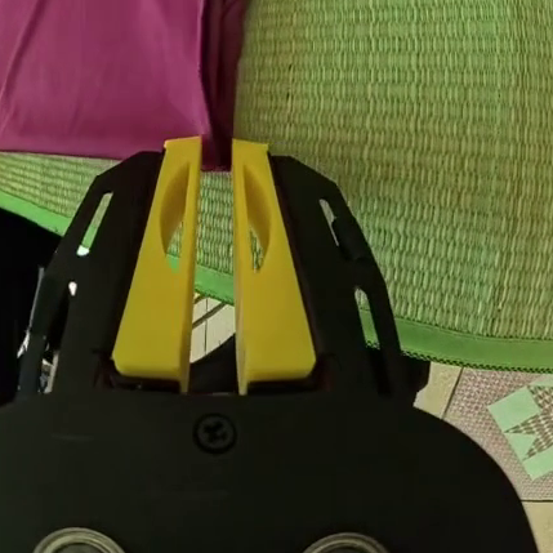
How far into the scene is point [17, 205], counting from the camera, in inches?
About 12.6 in
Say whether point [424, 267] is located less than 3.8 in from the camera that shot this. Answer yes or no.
No
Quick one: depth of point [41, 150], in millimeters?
About 264 mm
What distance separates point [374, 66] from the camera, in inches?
About 6.3 in
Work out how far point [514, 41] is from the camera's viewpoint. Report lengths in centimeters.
About 12.7 cm
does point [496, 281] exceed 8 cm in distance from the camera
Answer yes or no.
Yes
